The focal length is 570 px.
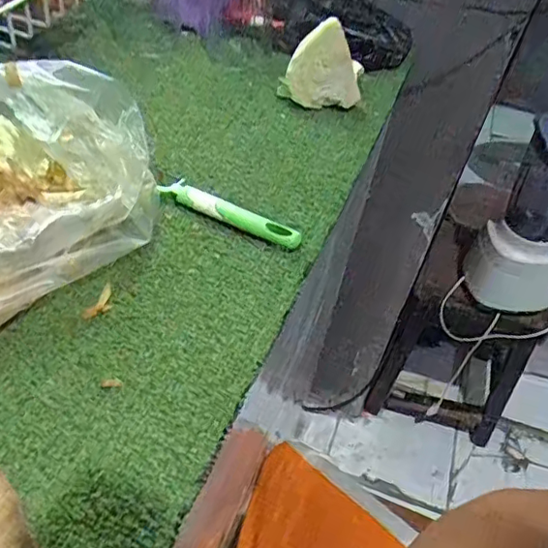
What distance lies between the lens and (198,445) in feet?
1.092

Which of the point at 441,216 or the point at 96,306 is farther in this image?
the point at 441,216

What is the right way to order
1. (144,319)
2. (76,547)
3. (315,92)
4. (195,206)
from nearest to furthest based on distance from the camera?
(76,547)
(144,319)
(195,206)
(315,92)

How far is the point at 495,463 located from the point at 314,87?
3.791 feet

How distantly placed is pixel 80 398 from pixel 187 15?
49.4cm

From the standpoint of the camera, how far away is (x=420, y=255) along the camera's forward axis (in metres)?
1.123

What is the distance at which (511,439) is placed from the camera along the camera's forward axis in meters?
1.426

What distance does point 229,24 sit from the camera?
0.651m

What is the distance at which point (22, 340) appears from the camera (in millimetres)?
370

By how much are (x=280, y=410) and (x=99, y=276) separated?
1.012m

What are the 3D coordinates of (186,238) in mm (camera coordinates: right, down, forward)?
(-70, -28, 456)

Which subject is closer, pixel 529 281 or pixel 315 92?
pixel 315 92

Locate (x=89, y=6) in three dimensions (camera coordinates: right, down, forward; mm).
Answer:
(-202, -293, 625)

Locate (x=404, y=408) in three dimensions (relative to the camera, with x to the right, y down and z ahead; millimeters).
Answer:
(335, 345, 1468)

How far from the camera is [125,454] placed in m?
0.324

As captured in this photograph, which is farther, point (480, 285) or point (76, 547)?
point (480, 285)

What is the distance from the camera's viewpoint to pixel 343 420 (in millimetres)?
1432

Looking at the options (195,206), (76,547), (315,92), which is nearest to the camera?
(76,547)

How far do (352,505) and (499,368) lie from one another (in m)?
0.788

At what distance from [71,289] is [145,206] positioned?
0.276ft

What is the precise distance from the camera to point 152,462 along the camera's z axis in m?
0.322

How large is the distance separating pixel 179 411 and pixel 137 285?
4.33 inches

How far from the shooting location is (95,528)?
29.6 centimetres
